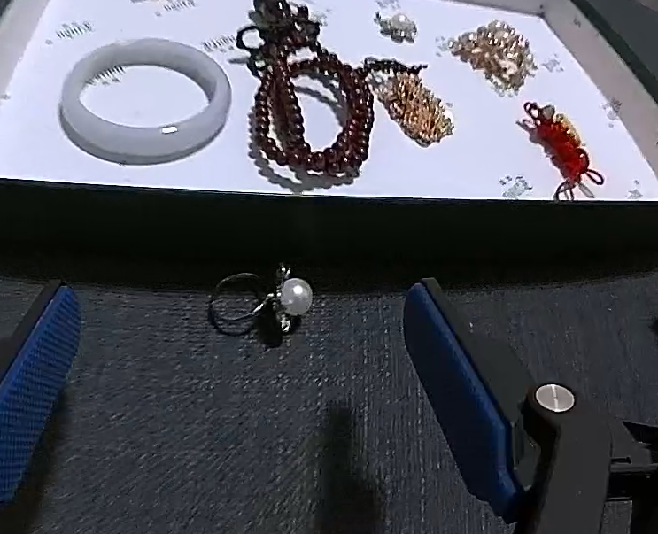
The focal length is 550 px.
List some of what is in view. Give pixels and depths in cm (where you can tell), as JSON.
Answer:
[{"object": "white bangle", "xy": [146, 100]}, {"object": "green tray", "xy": [314, 217], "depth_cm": 15.4}, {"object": "dark red bead necklace", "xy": [314, 109]}, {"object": "red knot charm", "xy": [556, 131], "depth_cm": 24.2}, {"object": "pearl ring", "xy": [274, 304]}]

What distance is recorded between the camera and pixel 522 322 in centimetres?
18.6

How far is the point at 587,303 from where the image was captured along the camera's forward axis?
0.20 m

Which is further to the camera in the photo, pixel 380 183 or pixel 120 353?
pixel 380 183

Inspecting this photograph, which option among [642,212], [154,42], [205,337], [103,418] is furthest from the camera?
[154,42]

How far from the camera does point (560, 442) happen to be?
7.5cm

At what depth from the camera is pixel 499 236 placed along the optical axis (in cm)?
17.9

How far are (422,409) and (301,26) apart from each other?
18.6cm

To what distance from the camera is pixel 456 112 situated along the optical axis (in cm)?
24.7

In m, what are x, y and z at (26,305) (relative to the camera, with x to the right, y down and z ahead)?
(-0.089, 0.015, 0.146)

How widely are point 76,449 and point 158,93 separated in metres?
0.15

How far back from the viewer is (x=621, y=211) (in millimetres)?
181

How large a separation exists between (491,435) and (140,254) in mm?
118

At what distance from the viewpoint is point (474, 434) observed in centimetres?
8.6

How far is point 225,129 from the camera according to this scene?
0.21 metres

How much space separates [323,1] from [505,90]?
11.5 cm

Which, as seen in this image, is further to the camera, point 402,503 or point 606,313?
point 606,313

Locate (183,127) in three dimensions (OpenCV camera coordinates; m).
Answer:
(-0.053, -0.051, 0.190)
